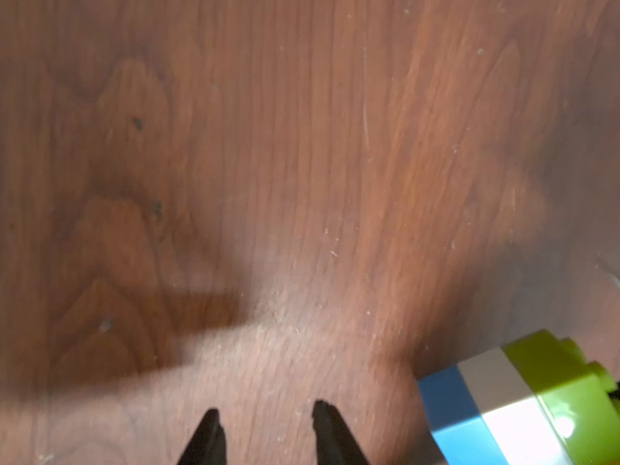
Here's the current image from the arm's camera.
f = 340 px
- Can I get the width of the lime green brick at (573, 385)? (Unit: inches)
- I'd put it at 1.1 inches.
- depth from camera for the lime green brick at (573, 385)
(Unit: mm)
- 119 millimetres or so.
